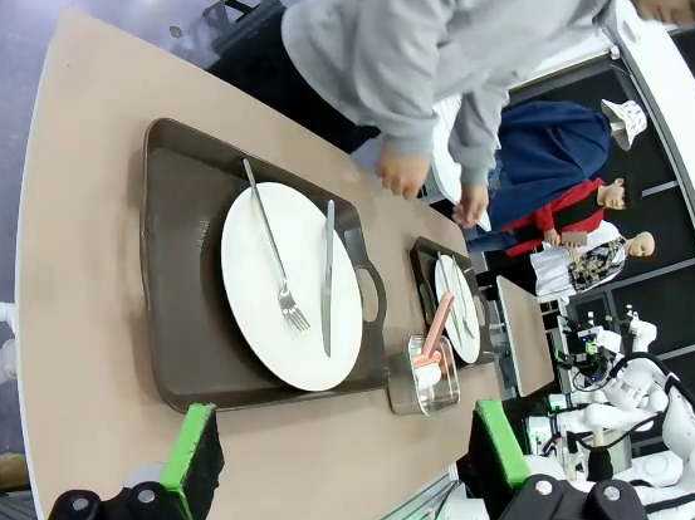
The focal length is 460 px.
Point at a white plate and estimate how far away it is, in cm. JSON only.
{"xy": [468, 346], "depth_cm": 103.1}
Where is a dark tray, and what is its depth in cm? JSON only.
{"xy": [202, 358], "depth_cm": 41.1}
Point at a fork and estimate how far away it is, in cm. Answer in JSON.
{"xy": [292, 312], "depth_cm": 52.0}
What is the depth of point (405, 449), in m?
0.686
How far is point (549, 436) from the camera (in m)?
2.048
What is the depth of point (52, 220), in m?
0.316
